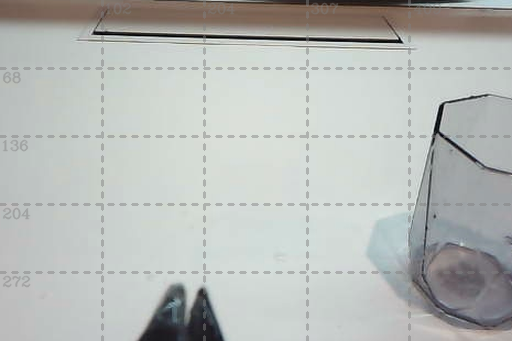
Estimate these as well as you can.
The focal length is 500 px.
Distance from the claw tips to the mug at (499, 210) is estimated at 17.6 cm.
